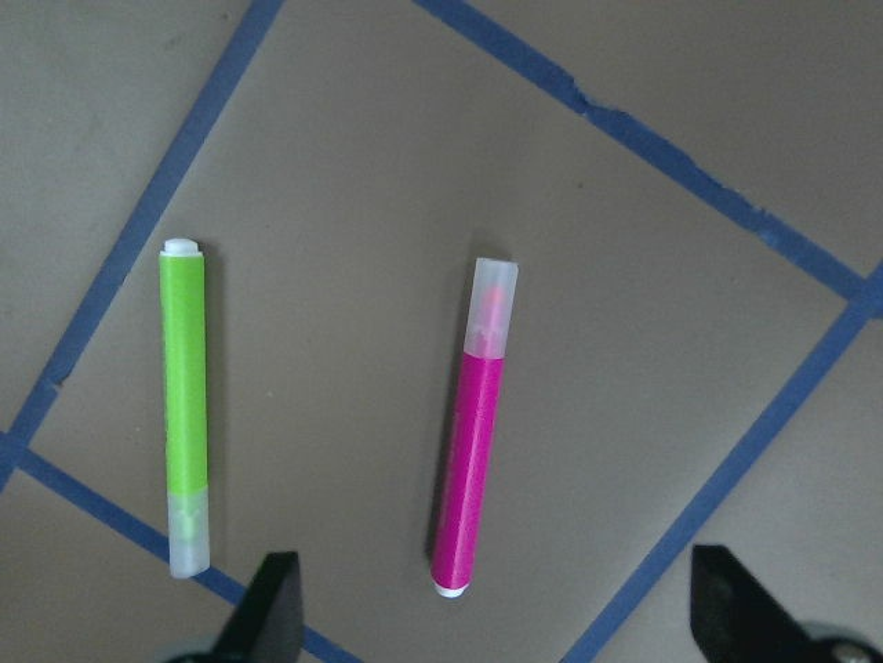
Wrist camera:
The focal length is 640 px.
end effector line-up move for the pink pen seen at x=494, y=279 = 1 cm right and 7 cm up
